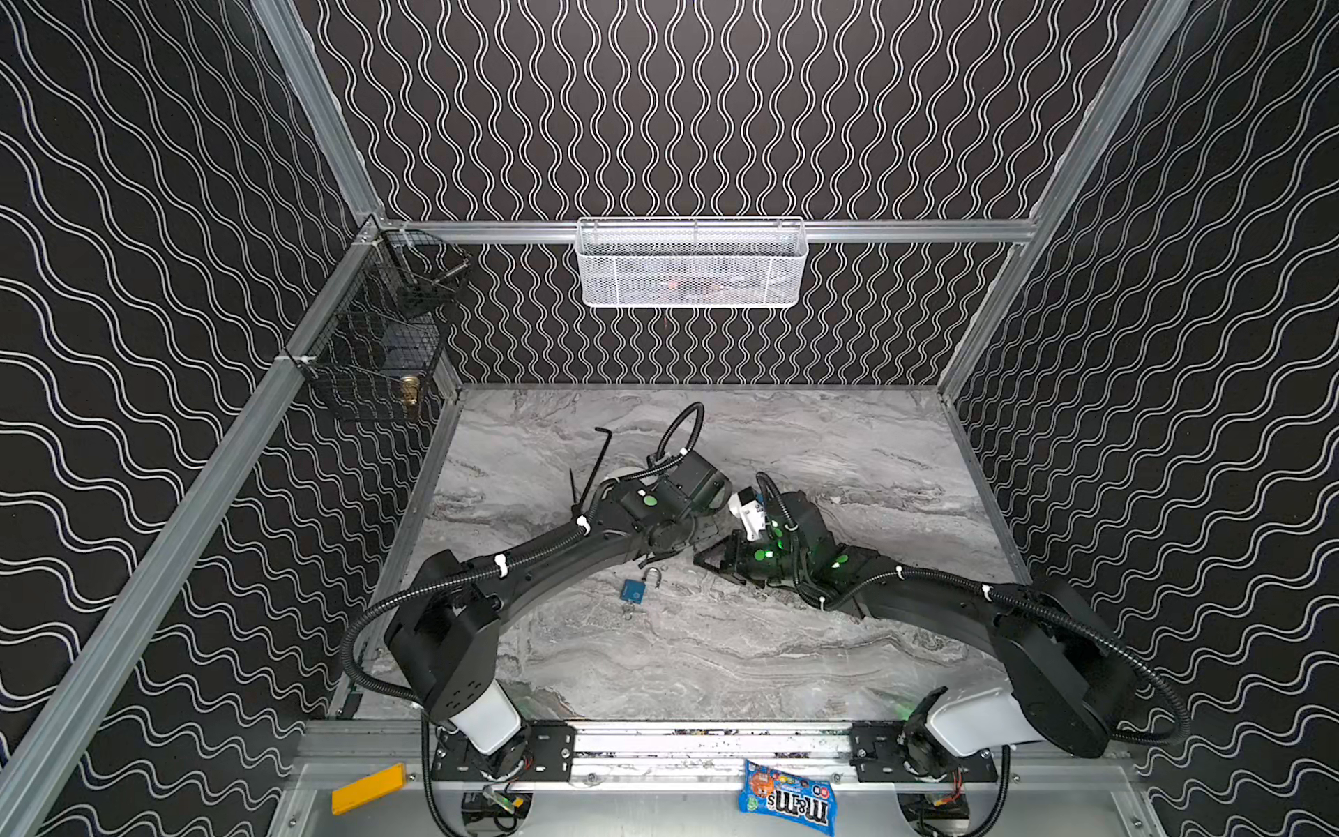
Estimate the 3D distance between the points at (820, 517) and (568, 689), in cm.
48.3
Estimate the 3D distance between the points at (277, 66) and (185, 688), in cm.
81.7
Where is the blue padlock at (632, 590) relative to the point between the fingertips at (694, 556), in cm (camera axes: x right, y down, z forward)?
-10.5, 7.7, 8.3
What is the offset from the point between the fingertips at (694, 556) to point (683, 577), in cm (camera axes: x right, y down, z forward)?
-1.5, 6.0, 10.3
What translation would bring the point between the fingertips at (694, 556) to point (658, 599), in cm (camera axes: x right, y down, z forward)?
-5.9, 9.3, 8.3
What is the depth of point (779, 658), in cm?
84.6
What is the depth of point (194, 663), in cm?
59.3
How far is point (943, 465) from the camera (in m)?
1.09
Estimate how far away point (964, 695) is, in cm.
61.2
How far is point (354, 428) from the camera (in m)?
0.90
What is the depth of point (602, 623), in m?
0.88
